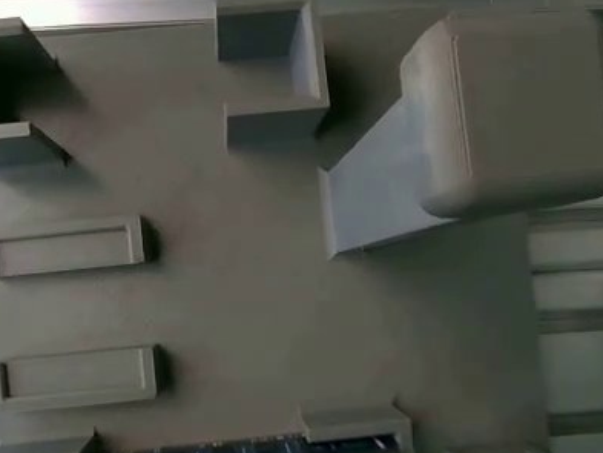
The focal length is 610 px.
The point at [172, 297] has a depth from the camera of 21.9 centimetres.
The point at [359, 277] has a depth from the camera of 22.9 centimetres.
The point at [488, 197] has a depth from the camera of 9.4 centimetres.
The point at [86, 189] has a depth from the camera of 21.9 centimetres.
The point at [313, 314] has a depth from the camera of 22.6 centimetres.
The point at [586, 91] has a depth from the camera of 9.5 centimetres.
